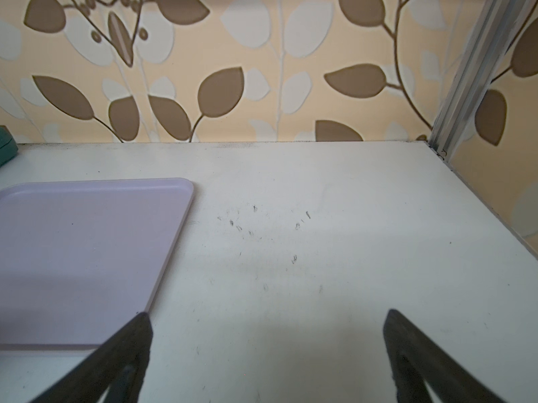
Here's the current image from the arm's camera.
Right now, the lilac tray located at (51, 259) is 12 inches from the gripper tips.
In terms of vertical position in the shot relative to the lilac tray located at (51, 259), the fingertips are further down.
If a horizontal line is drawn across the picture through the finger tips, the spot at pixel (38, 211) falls above it.
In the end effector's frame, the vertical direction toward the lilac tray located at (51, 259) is down.
